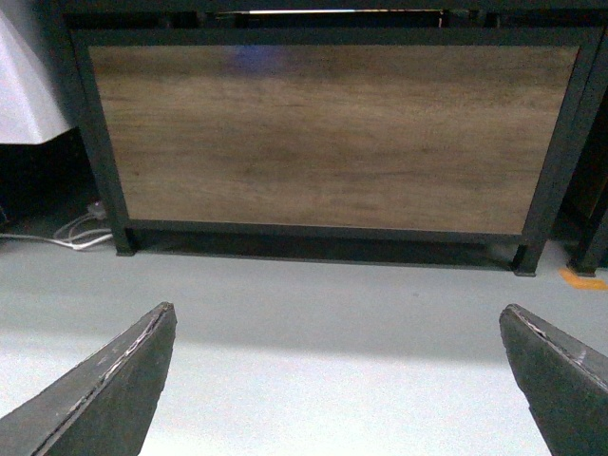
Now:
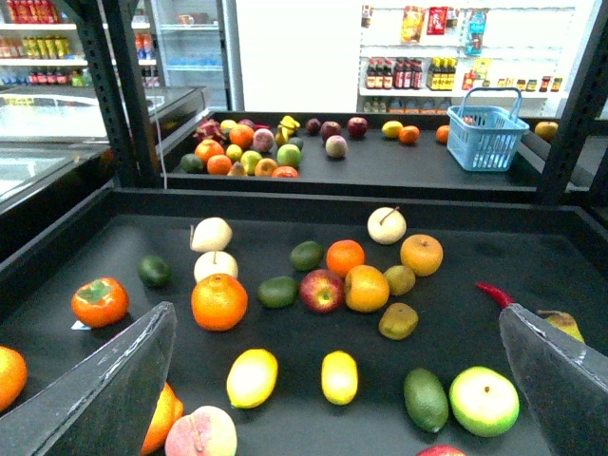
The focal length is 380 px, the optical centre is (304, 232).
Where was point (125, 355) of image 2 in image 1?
on the gripper
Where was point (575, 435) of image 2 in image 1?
on the gripper
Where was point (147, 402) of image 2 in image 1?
on the gripper
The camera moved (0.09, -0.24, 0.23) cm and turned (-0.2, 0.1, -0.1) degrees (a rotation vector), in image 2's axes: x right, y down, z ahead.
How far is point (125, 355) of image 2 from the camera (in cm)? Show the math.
In image 1: it moves with the camera, so can't triangulate
Estimated depth ≈ 7.7 cm
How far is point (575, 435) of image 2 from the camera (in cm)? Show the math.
In image 1: it moves with the camera, so can't triangulate
Estimated depth ≈ 7.6 cm
